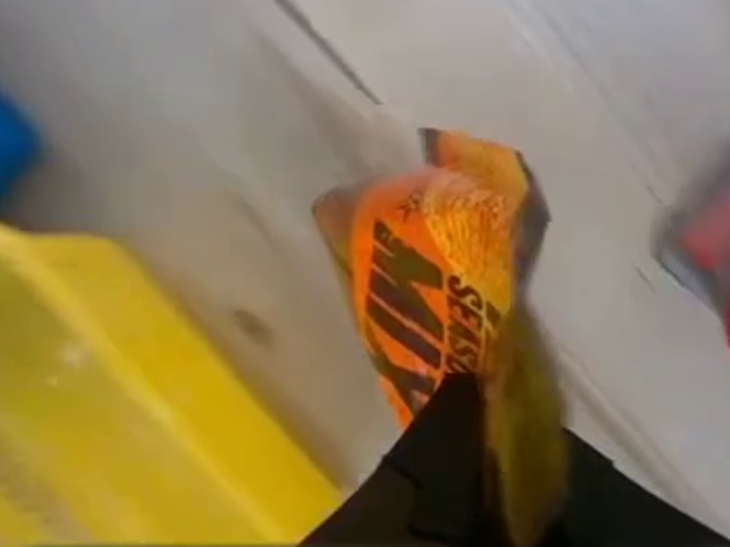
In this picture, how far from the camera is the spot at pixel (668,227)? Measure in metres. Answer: 0.199
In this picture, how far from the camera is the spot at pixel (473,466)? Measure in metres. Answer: 0.074
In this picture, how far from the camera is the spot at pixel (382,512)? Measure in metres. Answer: 0.064
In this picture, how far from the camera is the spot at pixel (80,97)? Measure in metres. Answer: 0.223
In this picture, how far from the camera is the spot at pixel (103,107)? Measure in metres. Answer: 0.223
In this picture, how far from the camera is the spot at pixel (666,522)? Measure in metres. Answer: 0.060
